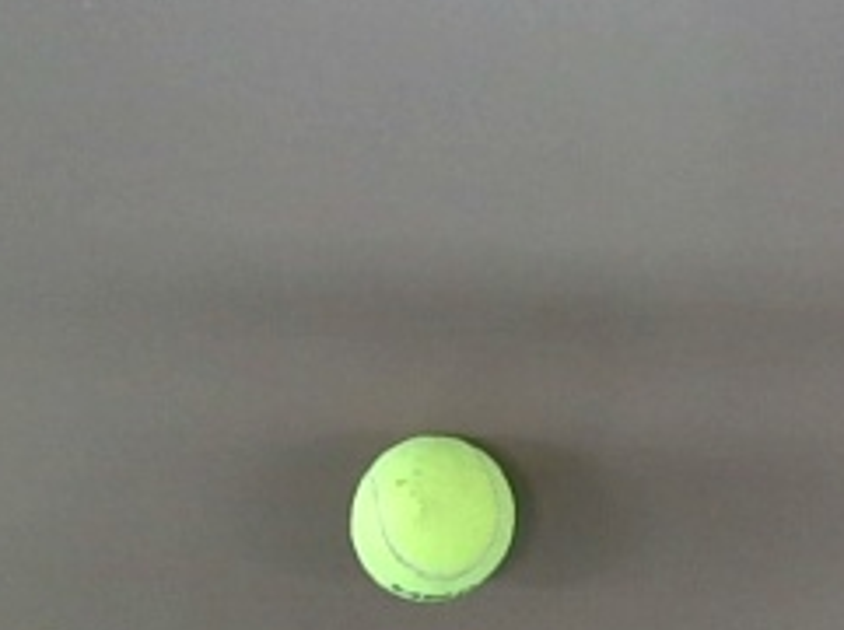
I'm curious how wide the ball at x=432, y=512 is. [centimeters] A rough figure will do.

~6 cm

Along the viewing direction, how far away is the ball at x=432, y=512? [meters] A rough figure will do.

~0.53 m

